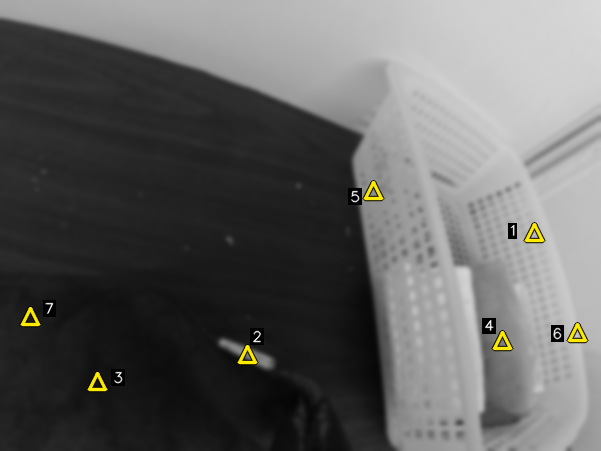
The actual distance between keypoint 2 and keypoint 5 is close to 17.1 centimeters.
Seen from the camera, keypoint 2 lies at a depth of 19.1 centimeters.
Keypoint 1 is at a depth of 35.2 centimeters.
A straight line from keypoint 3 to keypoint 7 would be 5.1 centimeters long.
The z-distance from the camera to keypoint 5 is 28.9 centimeters.
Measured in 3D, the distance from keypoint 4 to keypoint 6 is 13.1 centimeters.
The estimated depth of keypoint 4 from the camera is 25.8 centimeters.
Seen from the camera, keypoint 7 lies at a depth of 14.3 centimeters.
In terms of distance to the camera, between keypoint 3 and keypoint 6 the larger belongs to keypoint 6.
